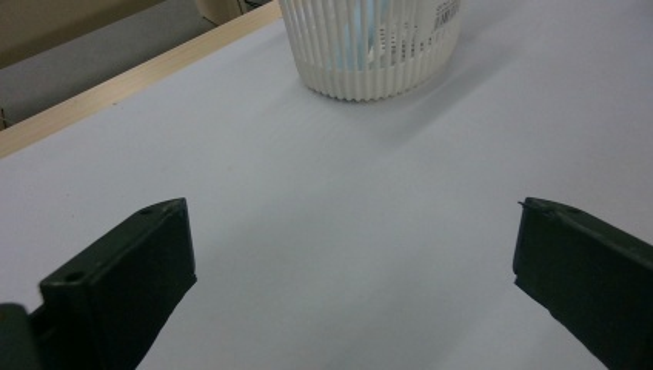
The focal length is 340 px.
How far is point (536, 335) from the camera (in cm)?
15.2
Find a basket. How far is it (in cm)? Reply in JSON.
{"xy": [370, 47], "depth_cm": 23.0}
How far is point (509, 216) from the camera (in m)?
0.191
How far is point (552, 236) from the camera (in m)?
0.078
